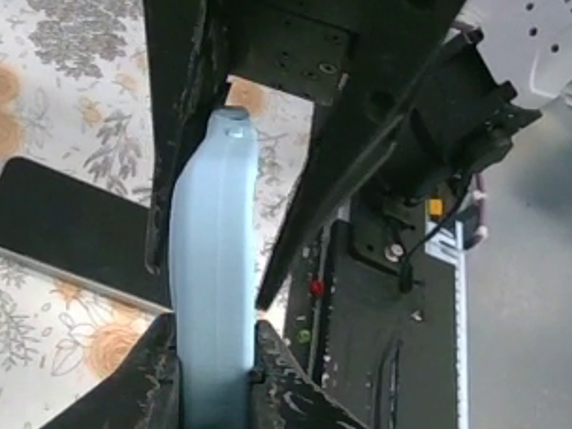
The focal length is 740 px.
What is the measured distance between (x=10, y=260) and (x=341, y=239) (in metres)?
0.260

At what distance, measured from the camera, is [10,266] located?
42.9 cm

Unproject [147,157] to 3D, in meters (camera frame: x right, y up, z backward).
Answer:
(-0.100, 0.041, -0.525)

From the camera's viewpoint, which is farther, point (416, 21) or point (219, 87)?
point (219, 87)

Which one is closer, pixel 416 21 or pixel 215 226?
pixel 215 226

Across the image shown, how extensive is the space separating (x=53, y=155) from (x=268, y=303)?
0.295m

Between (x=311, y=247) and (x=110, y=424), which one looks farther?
(x=311, y=247)

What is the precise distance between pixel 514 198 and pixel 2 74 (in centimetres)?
49.1

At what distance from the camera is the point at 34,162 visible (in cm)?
46.4

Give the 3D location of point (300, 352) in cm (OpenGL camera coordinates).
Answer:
(0.9, -9.9, -52.5)

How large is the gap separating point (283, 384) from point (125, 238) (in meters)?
0.382

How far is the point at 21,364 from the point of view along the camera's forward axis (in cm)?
40.4

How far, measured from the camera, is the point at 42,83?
50.8 centimetres

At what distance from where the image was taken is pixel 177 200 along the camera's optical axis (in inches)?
4.43

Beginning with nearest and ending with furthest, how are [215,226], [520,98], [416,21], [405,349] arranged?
1. [215,226]
2. [416,21]
3. [520,98]
4. [405,349]

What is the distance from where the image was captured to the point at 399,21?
7.27 inches

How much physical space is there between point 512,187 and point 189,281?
681 mm

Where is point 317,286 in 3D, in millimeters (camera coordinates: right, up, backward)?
(23, -56, -563)

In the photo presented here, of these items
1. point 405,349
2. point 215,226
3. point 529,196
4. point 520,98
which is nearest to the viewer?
point 215,226

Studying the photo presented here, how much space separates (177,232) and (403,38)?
0.330 feet

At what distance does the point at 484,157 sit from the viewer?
21.68 inches

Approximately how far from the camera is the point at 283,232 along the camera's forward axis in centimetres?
22.5

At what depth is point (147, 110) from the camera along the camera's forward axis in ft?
1.796
